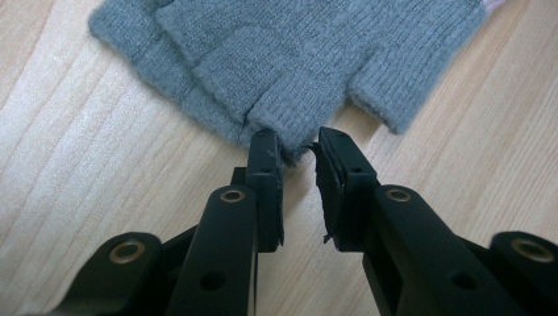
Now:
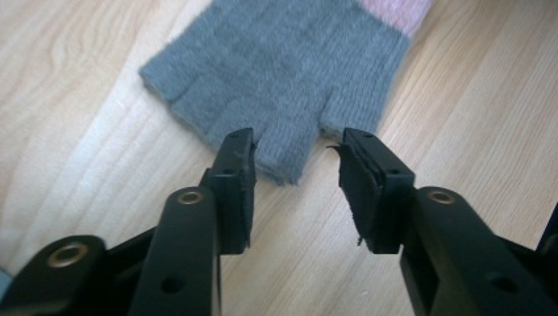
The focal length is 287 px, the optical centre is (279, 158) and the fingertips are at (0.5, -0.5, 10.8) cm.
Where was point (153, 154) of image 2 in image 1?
[110, 129]
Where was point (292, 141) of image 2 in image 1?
[307, 104]
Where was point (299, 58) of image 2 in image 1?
out of view
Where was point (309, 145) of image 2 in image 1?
[327, 114]
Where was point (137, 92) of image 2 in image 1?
[79, 42]
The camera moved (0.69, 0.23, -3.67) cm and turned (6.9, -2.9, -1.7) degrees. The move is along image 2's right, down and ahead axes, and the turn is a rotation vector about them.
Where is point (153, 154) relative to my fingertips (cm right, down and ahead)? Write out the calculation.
In image 1: (110, 129)
Lens distortion: small
Without the rotation = (110, 129) rotated by (-6.9, 2.9, 1.7) degrees = (130, 159)
Shift in x = 130 - 153 = -23 px
Pixels from centre = 130 - 279 = -149 px
Depth = (focal length × move right - pixels from centre × move ahead) / shift = (287 × 0.69 - (-149) × (-3.67)) / (-23) = (198.03 - 546.83) / (-23) = -348.8 / (-23) = 15.2 cm
Right of the camera = (x - centre x) × depth / focal length = (153 - 279) × 15.2 / 287 = -6.7 cm
Down from the camera = (y - centre y) × depth / focal length = (154 - 158) × 15.2 / 287 = -0.2 cm
Offset = (right, down, depth) - fingertips = (-6.7, -0.2, 15.2) - (0.5, -0.5, 10.8) = (-7.2, 0.3, 4.4) cm
Is that point where the fingertips would close? no
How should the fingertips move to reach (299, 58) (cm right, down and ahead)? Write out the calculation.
In image 1: out of view, so can't triangulate
Depth ≈ 15.6 cm
Right of the camera = (x - centre x) × depth / focal length = (299 - 279) × 15.6 / 287 = 1.1 cm
Down from the camera = (y - centre y) × depth / focal length = (58 - 158) × 15.6 / 287 = -5.4 cm
Offset = (right, down, depth) - fingertips = (1.1, -5.4, 15.6) - (0.5, -0.5, 10.8) = (0.6, -4.9, 4.8) cm
Is that point where the fingertips would close? no
